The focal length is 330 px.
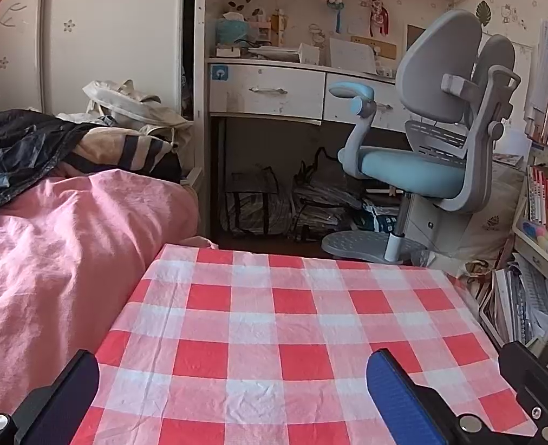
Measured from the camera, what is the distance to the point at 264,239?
5.107 feet

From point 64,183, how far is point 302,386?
55.6cm

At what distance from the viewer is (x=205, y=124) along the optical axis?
1.128m

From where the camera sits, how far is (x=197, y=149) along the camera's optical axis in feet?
3.642

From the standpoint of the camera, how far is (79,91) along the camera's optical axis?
1039 mm

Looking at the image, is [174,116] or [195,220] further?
[174,116]

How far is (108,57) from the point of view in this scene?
3.292 feet

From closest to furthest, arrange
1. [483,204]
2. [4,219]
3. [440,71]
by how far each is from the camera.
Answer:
[4,219]
[440,71]
[483,204]

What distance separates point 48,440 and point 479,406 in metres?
0.394

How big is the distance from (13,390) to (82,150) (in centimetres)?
57.6

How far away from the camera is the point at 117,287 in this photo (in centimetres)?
40.2

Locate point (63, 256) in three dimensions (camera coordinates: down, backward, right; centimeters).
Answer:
(4.1, -38.8, -28.4)

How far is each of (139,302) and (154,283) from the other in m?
0.047

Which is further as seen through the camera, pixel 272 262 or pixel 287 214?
pixel 287 214

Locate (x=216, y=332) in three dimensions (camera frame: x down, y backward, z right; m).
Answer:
(0.127, -0.369, -0.066)

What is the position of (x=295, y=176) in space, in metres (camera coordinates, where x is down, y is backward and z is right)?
(-0.240, -1.724, 0.116)

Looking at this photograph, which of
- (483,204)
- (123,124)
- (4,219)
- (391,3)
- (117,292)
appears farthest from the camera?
(391,3)

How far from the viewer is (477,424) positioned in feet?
0.209

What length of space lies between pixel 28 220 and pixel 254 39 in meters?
1.190

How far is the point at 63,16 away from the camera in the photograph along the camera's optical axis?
908 mm

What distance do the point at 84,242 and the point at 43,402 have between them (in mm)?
415

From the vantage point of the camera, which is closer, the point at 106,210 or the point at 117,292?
the point at 117,292

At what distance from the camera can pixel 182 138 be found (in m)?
1.054
